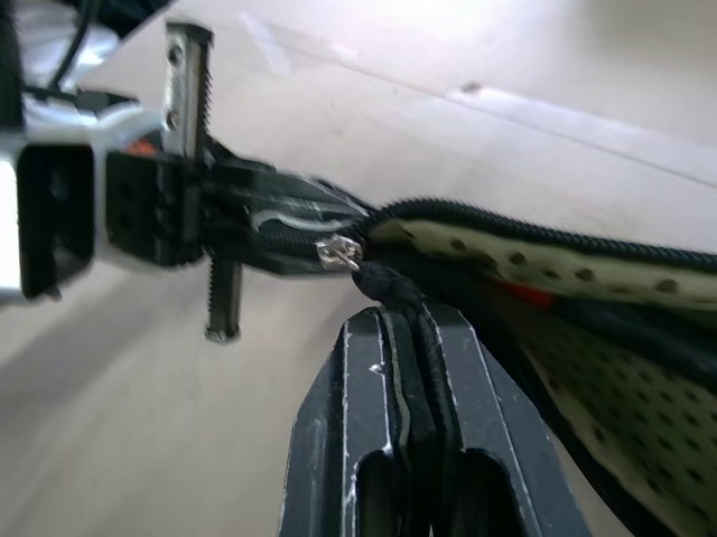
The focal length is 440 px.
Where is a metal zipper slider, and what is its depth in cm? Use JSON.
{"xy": [340, 252], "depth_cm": 12.1}
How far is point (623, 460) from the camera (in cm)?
9.6
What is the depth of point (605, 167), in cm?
20.9
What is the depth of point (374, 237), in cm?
11.3
